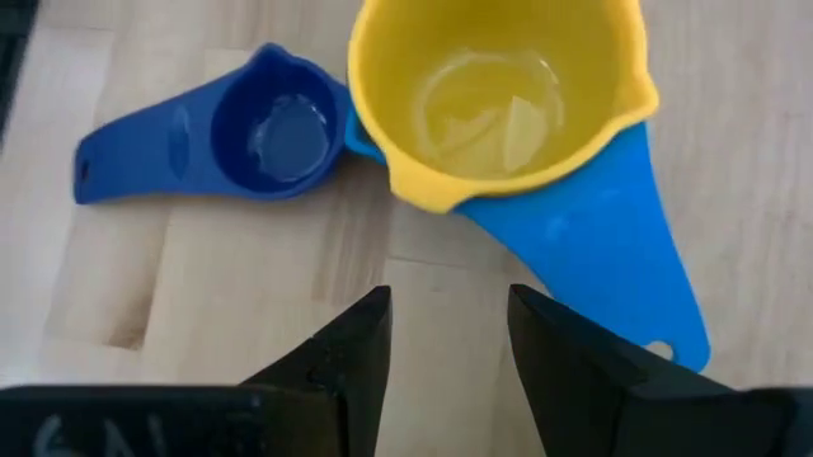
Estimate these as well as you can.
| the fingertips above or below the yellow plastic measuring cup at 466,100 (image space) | below |
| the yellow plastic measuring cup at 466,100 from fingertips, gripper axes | right 0.01 metres, up 0.05 metres, forward 0.04 metres |
